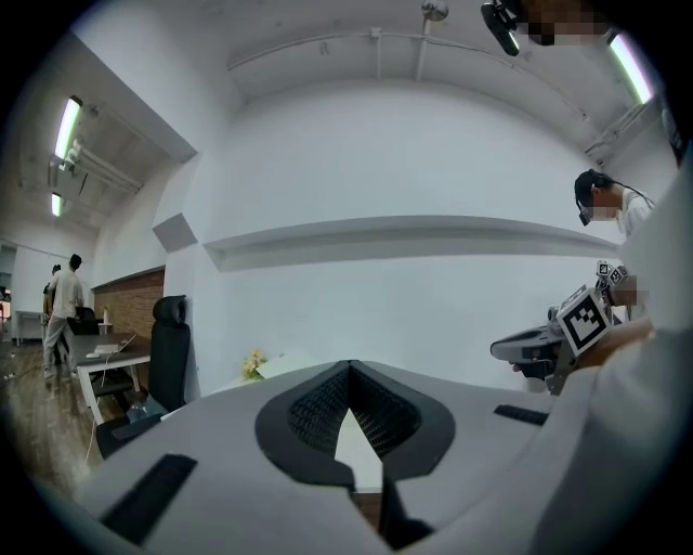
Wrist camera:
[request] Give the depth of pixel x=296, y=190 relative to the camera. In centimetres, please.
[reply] approx. 77.3 centimetres
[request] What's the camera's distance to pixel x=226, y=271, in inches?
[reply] approx. 36.8 inches
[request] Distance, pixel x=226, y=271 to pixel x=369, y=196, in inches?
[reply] approx. 38.6 inches
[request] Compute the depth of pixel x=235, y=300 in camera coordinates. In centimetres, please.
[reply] approx. 89.4 centimetres
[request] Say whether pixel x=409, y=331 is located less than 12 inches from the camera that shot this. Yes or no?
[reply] no
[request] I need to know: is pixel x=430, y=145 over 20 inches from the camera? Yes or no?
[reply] yes
